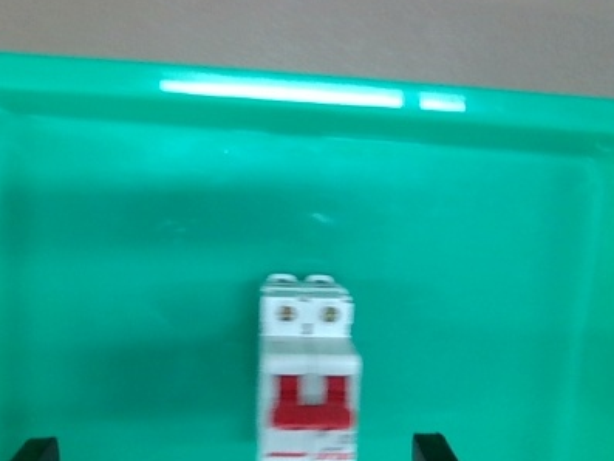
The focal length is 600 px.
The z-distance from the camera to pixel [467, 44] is 28 cm.
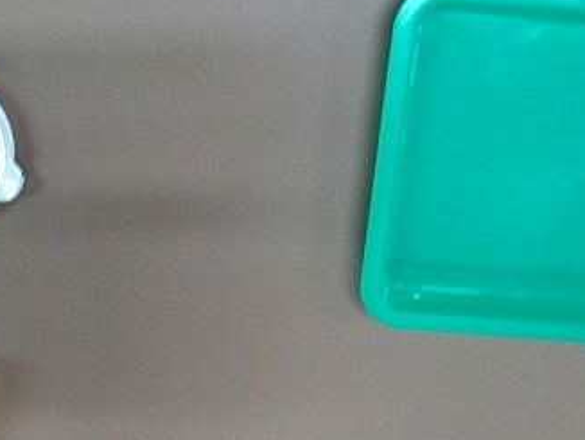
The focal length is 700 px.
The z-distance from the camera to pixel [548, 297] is 57 cm.
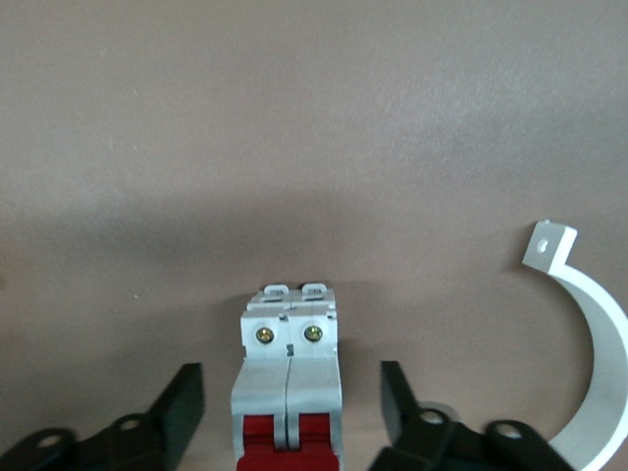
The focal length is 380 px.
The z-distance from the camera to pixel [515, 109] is 17 cm.
